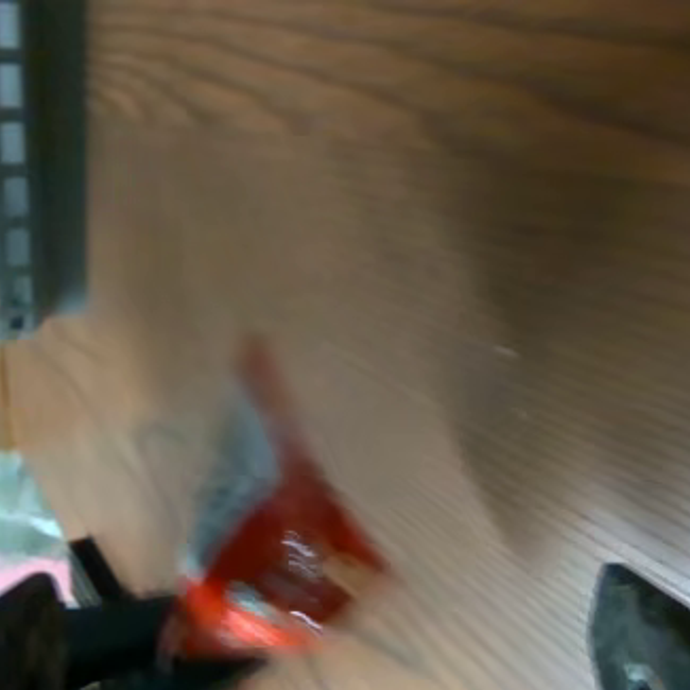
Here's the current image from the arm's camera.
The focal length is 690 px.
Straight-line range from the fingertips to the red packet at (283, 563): 0.6in.
